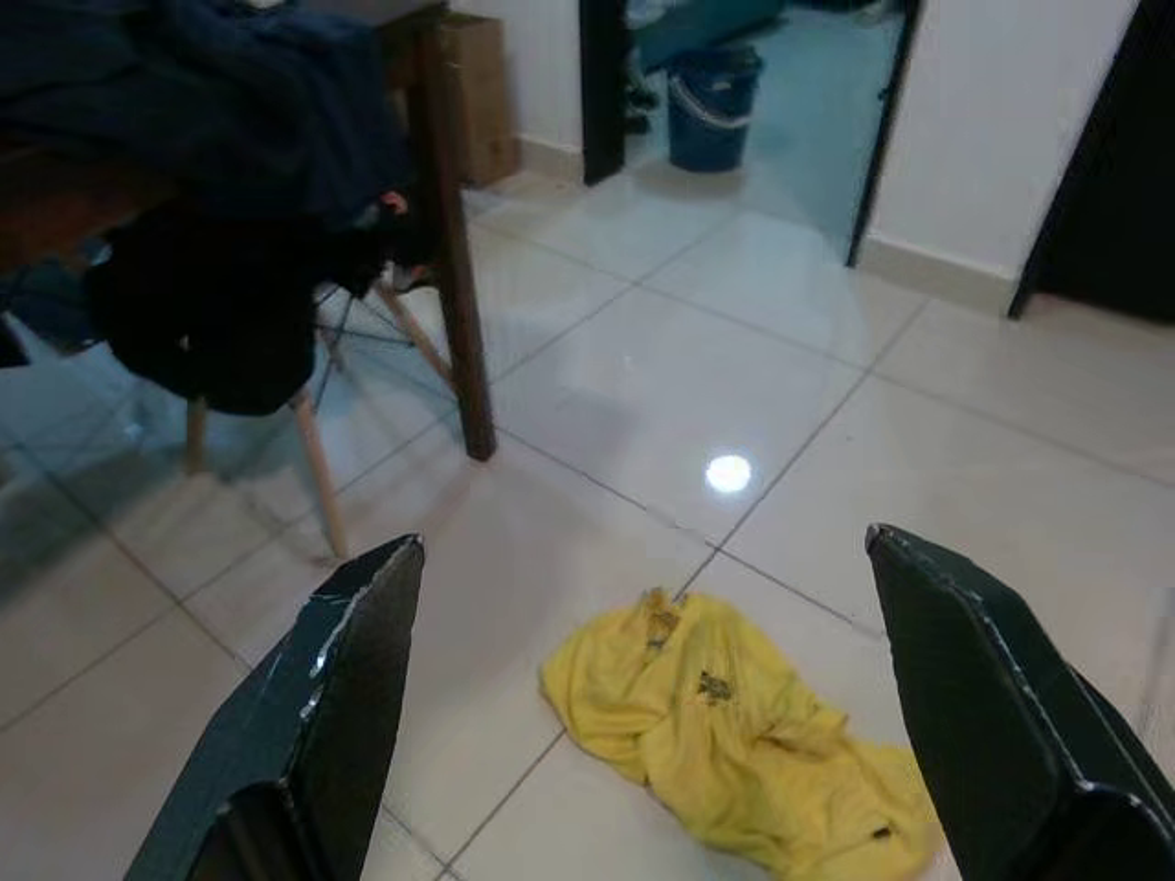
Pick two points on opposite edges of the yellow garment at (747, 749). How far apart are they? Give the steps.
Actual span ≈ 20.4 cm
Opposite edges: (685, 825), (801, 684)
Apparent span = √((801 - 685)² + (825 - 684)²) = 183 px
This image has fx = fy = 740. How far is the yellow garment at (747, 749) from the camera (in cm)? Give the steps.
Depth = focal length · actual span / apparent span = 740 · 20.4 / 183 = 82.5 cm
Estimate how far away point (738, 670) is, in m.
0.87
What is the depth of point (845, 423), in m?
1.20
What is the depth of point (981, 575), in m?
0.09
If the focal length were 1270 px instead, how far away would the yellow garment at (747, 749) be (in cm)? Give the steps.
Depth = focal length · actual span / apparent span = 1270 · 20.4 / 183 = 141.6 cm
